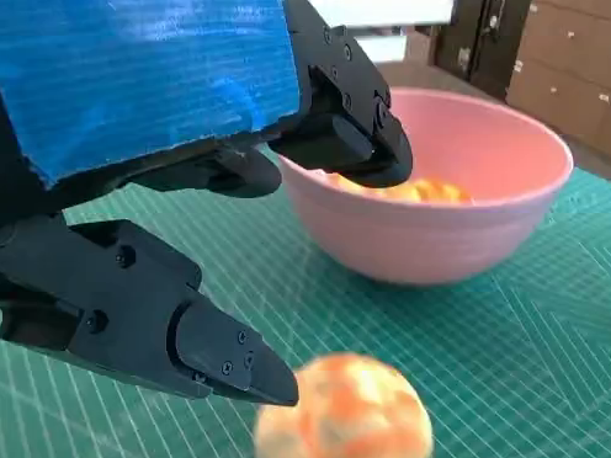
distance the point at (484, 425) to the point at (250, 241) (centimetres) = 21.5
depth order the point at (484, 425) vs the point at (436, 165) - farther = point at (436, 165)
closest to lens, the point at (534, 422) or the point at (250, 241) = point at (534, 422)
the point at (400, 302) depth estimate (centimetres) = 32.9
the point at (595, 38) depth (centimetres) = 209.2
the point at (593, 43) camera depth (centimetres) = 210.6
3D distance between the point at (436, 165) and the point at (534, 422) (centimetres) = 20.3
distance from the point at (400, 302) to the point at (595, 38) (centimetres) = 229.5
